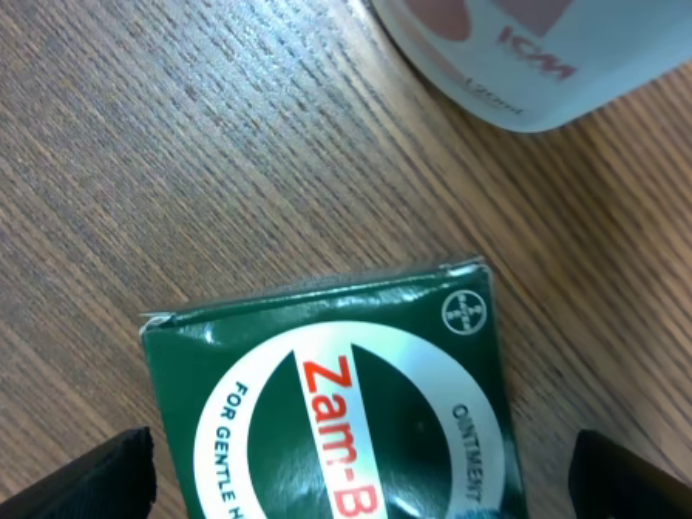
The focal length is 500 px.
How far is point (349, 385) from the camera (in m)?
0.09
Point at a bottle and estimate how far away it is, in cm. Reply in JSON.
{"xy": [530, 61], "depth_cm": 6.6}
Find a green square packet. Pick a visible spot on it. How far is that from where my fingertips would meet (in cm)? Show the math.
Where the fingertips would meet: at (360, 456), depth ≈ 9.5 cm
Green square packet: at (328, 380), depth ≈ 9.2 cm
Forward = object depth − fingertip depth = 9.2 − 9.5 = -0.3 cm
Right of the fingertips ≈ -0.6 cm
Down from the fingertips ≈ -1.5 cm
Distance = √(forward² + right² + down²) = √((-0.3)² + (-0.6)² + (-1.5)²) = 1.6 cm
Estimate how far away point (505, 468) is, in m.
0.10
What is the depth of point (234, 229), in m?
0.11
